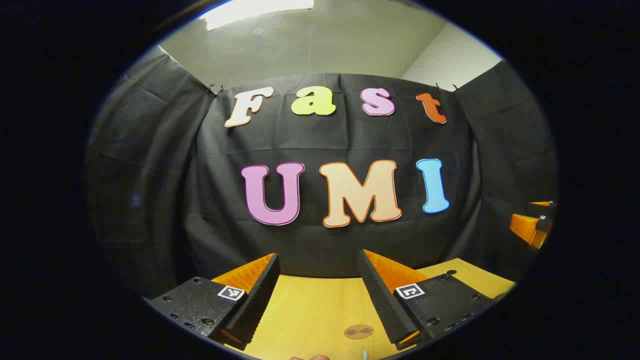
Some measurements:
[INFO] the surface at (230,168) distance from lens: 68.9 cm
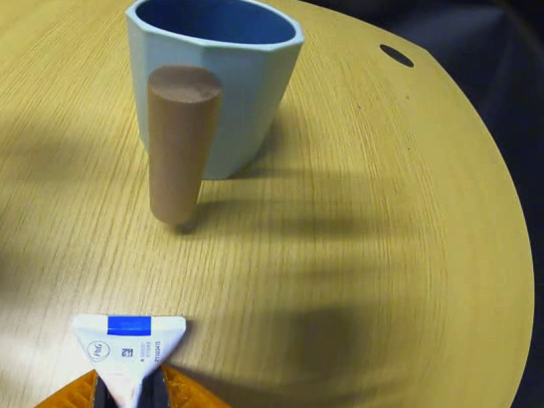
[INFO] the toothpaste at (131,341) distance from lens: 11.5 cm
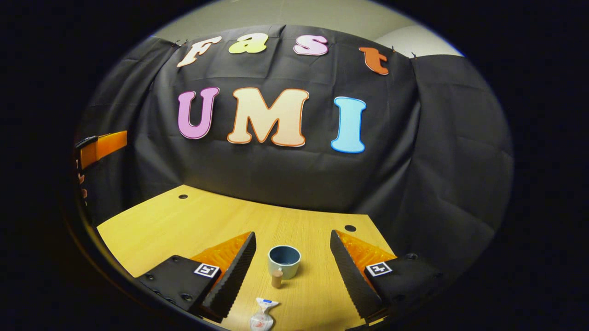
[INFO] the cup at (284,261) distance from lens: 33.8 cm
